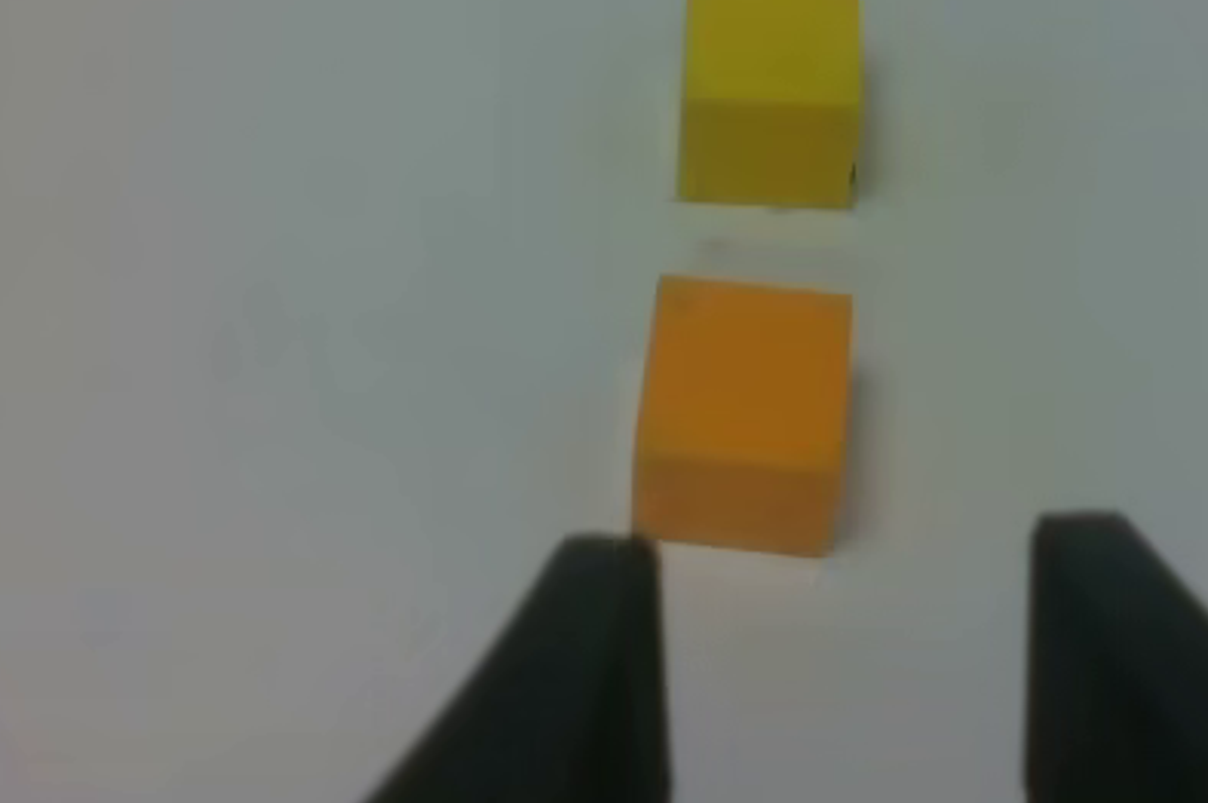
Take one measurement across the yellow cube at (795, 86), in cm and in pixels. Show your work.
Actual span ≈ 4.0 cm
Endpoints: (685, 82), (862, 90)
Apparent span = √((862 - 685)² + (90 - 82)²) = 177 px
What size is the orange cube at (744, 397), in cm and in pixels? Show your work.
Actual span ≈ 5.4 cm
Endpoints: (730, 547), (756, 287)
Apparent span = √((756 - 730)² + (547 - 287)²) = 261 px
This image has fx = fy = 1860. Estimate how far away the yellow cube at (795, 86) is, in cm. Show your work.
Distance from the camera = focal length · actual span / apparent span = 1860 · 4.0 / 177 = 42.0 cm
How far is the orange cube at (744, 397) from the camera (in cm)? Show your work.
Distance from the camera = focal length · actual span / apparent span = 1860 · 5.4 / 261 = 38.5 cm
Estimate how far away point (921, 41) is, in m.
0.480
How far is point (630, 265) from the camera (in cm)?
43.1
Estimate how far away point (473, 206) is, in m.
0.438
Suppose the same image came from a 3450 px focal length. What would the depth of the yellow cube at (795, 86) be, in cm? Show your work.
Distance from the camera = focal length · actual span / apparent span = 3450 · 4.0 / 177 = 78.0 cm
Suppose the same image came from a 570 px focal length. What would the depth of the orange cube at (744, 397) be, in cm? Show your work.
Distance from the camera = focal length · actual span / apparent span = 570 · 5.4 / 261 = 11.8 cm
